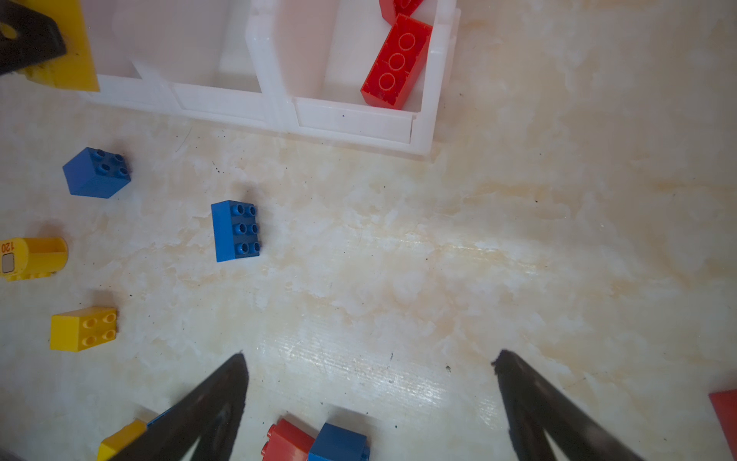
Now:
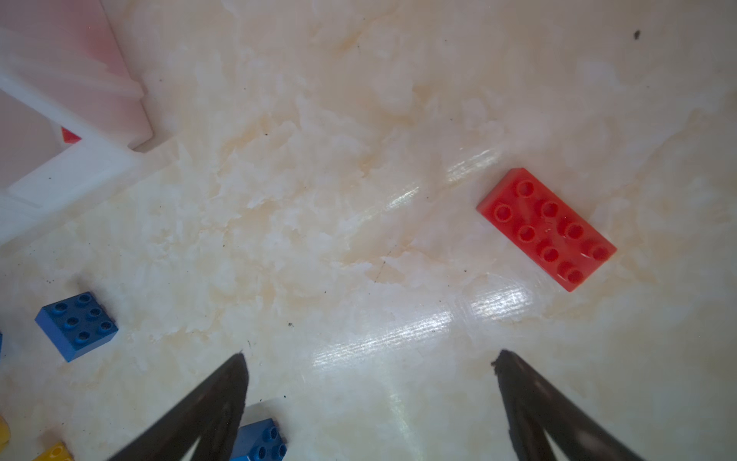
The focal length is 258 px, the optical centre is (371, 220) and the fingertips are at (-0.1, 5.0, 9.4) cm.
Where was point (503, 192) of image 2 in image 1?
out of view
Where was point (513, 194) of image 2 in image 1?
out of view
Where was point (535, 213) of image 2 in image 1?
out of view
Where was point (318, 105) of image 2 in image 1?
[604, 212]
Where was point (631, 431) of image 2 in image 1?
out of view
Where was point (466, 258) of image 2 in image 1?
[672, 429]
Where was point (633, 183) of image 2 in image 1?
out of view
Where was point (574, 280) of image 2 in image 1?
out of view
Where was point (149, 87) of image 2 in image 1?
[445, 92]
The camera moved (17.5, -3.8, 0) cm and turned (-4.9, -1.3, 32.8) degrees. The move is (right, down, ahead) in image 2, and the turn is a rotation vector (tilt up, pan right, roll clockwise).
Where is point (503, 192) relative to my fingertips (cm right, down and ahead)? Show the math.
Same point in image 1: out of view, so can't triangulate
Depth by eye ≈ 14.2 cm
Right of the camera = (x - centre x) × depth / focal length = (503 - 371) × 14.2 / 258 = 7.3 cm
Down from the camera = (y - centre y) × depth / focal length = (192 - 220) × 14.2 / 258 = -1.5 cm
From the fingertips = (right, down, depth) - fingertips = (7.3, -1.5, 14.2) - (-0.1, 5.0, 9.4) = (7.4, -6.5, 4.8) cm
Between the fingers? no
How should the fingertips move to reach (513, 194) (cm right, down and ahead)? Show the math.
Same point in image 1: out of view, so can't triangulate
Depth by eye ≈ 14.2 cm
Right of the camera = (x - centre x) × depth / focal length = (513 - 371) × 14.2 / 258 = 7.8 cm
Down from the camera = (y - centre y) × depth / focal length = (194 - 220) × 14.2 / 258 = -1.4 cm
From the fingertips = (right, down, depth) - fingertips = (7.8, -1.4, 14.2) - (-0.1, 5.0, 9.4) = (7.9, -6.4, 4.8) cm
Between the fingers? no
